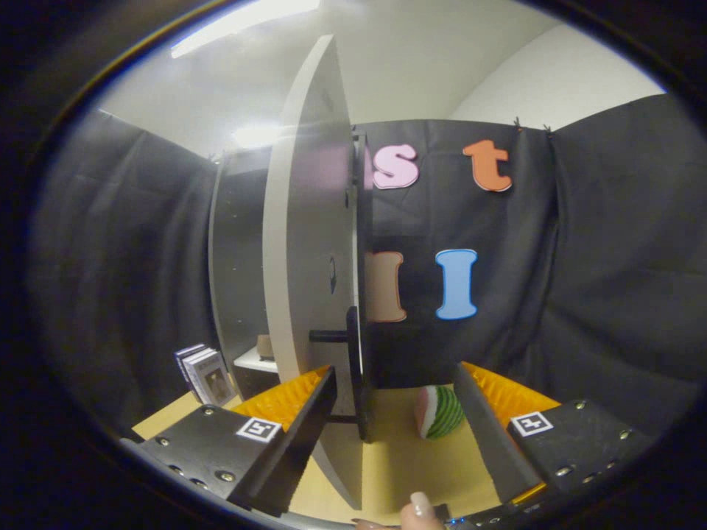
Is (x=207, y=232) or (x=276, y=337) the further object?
(x=207, y=232)

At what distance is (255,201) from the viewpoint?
71.8 centimetres

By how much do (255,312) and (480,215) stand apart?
892 mm

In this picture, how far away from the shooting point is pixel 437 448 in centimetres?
46.5

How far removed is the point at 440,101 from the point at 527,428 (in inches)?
89.61

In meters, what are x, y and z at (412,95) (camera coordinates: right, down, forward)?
(0.399, -1.651, 1.497)

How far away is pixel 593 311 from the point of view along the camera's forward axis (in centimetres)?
50.8

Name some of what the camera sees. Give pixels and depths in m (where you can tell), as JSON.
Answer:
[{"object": "shoe cabinet door", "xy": [305, 279]}, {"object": "watermelon-patterned toy", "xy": [440, 413], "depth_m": 0.549}, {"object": "pale shelf", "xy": [254, 361], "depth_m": 0.551}, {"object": "counter", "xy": [404, 456]}]

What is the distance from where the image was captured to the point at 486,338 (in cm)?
83.5

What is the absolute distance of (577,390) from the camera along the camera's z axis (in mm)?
474

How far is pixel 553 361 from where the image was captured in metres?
0.656

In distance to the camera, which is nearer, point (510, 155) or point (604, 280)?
point (604, 280)

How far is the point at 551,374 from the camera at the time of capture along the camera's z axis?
64.2 centimetres

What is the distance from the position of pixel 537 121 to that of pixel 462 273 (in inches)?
38.51

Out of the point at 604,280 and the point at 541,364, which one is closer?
the point at 604,280

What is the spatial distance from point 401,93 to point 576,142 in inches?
60.90

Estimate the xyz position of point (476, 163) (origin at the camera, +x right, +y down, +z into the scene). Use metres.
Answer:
(0.471, -0.480, 0.802)

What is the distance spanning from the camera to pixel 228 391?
74.9 cm
